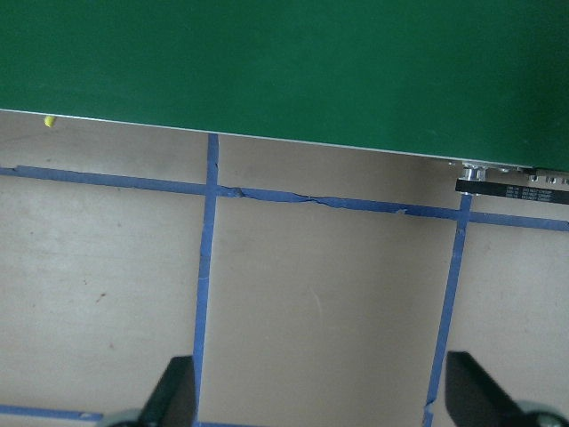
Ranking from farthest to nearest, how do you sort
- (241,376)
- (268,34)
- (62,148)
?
(241,376)
(62,148)
(268,34)

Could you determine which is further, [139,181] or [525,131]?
[139,181]

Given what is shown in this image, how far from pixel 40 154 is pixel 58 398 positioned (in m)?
0.24

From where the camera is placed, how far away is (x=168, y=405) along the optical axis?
0.12 m

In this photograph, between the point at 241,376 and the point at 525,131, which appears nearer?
the point at 525,131

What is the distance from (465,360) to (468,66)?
242 millimetres

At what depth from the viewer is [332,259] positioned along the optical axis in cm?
39.6

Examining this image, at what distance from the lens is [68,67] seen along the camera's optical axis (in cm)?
29.7

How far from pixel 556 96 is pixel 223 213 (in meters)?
0.29

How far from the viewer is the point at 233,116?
30.4 cm

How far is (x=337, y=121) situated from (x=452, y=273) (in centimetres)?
20.2

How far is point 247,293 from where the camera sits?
15.71 inches

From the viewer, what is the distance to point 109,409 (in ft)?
1.36

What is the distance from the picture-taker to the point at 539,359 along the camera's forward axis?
41.7cm

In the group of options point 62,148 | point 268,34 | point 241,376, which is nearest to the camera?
point 268,34

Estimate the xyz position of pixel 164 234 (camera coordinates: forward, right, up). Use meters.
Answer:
(0.388, -0.116, -0.020)

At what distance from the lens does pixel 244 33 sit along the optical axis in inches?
11.70

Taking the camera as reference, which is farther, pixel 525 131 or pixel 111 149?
pixel 111 149

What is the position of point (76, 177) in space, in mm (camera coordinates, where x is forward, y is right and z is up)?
(377, -195, 33)

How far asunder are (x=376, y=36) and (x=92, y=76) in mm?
209

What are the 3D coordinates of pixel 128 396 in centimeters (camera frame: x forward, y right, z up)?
(41.3, -16.1, -18.4)

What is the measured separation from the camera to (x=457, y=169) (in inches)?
15.20

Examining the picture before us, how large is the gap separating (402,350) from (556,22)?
31.0cm
